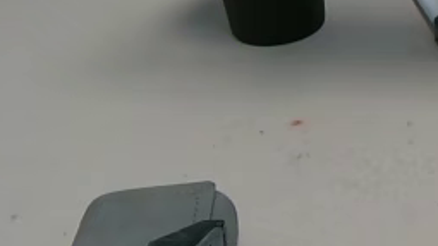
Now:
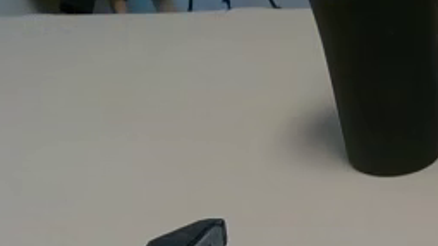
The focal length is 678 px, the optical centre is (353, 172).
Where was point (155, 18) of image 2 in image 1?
out of view
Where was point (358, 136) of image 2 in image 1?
[237, 3]
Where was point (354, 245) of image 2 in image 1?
[233, 105]
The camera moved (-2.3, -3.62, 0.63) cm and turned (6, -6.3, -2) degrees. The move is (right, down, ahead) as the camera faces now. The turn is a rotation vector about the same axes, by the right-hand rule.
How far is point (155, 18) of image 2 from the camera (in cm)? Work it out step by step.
In image 1: out of view, so can't triangulate
Estimated depth: about 78.4 cm
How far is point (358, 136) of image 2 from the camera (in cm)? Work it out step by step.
In image 1: (237, 3)
Lens distortion: small
Corrected for the turn = (237, 3) rotated by (-6, 6.3, 2) degrees = (319, 76)
Shift in y = 76 - 136 = -60 px
Pixels from centre = 76 - 172 = -96 px
Depth = (focal length * move down - pixels from centre * move ahead) / shift = (678 * (-3.62) - (-96) * 0.63) / (-60) = (-2454.36 - (-60.48)) / (-60) = -2393.88 / (-60) = 39.9 cm
